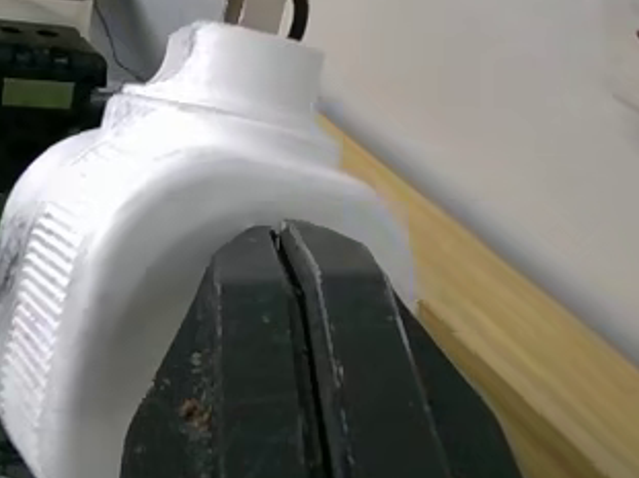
Q1. Which of the ribbed shell at column 151, row 271 and the spot at pixel column 229, row 386 is at the greater distance from the camera?
A1. the ribbed shell at column 151, row 271

Q2. Checking: how far is the spot at pixel column 146, row 466 from my camera right now? No need to be exact.
A2. 6 cm

Q3. Which is the far one, the spot at pixel column 307, row 339 or the spot at pixel column 218, row 64?
A3. the spot at pixel column 218, row 64

